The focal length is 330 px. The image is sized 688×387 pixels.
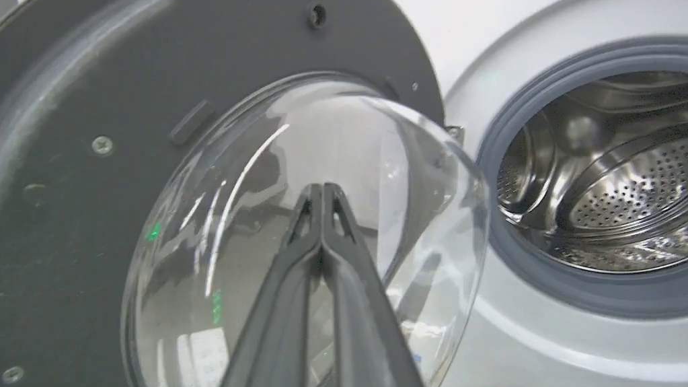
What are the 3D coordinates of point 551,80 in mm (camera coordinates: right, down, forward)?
(240, -131, 377)

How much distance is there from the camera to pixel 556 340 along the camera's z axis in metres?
0.482

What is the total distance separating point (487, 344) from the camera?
20.85 inches

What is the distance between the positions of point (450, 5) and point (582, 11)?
13.6 cm

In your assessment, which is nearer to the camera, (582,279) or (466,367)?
(582,279)

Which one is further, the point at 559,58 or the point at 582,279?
the point at 582,279

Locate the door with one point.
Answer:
[37, 176]

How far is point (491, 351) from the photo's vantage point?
1.746 ft

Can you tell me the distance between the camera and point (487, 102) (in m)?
0.416

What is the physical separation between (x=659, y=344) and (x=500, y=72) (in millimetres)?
405

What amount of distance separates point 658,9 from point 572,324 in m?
0.400

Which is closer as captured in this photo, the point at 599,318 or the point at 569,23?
the point at 569,23

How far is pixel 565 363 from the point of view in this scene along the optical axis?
48.0cm

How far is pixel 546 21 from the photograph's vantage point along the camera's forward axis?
1.152 ft

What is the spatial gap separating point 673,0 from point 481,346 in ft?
1.650

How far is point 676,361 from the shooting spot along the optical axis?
0.414 meters

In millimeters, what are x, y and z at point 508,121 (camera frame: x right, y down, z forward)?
(206, -90, 414)

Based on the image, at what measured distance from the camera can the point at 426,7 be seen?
1.271ft
